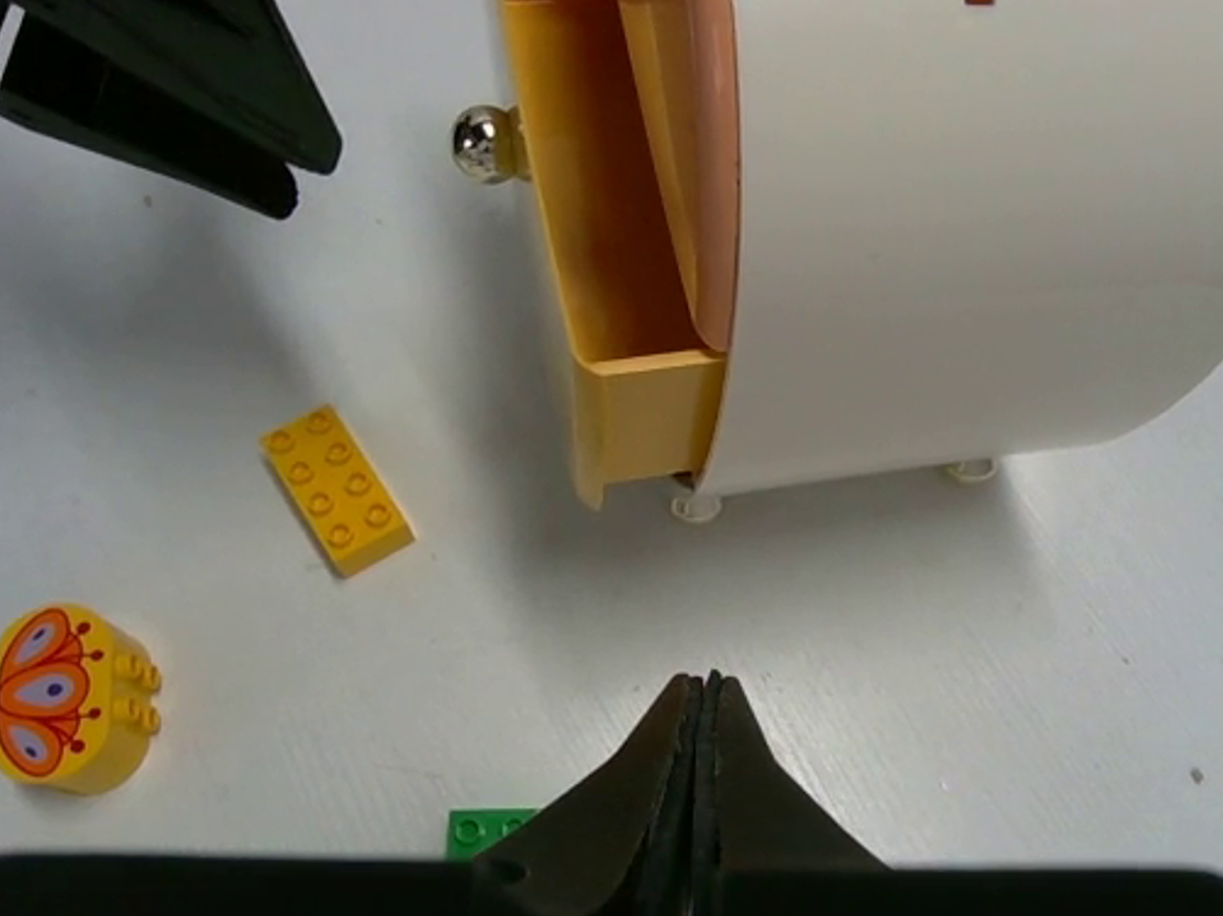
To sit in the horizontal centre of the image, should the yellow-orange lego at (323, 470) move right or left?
Right.
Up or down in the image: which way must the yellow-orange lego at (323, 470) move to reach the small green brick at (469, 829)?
Down.
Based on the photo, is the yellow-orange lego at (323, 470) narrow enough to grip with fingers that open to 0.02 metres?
No.
